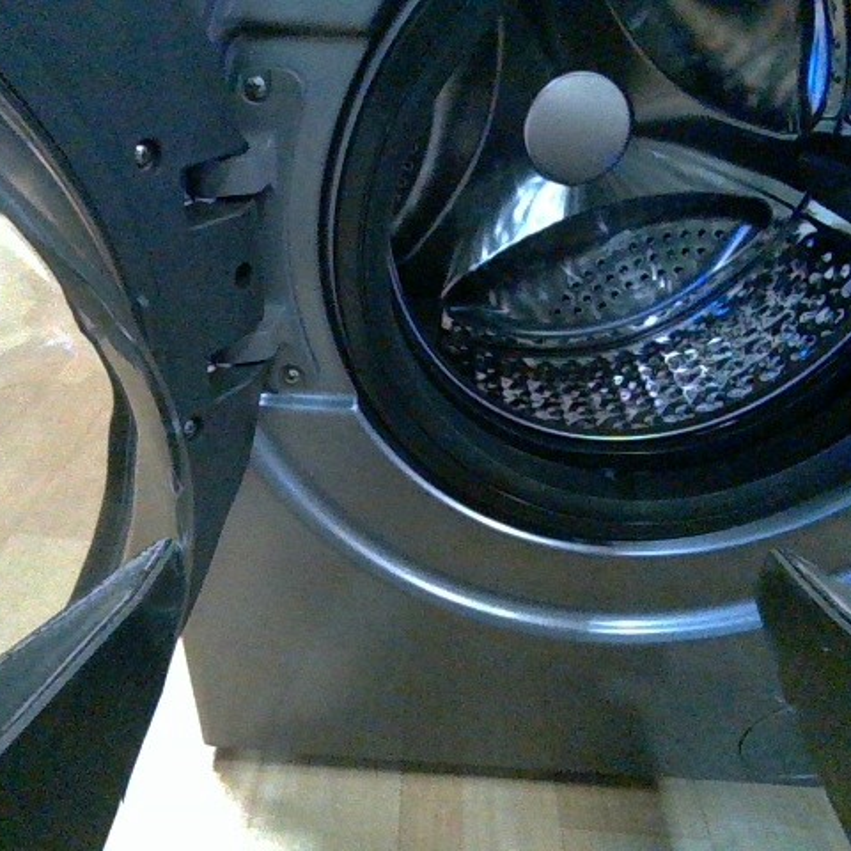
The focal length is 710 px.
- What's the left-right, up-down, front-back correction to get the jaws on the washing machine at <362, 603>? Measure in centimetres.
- 3.5 centimetres to the left, 28.5 centimetres down and 29.4 centimetres forward.
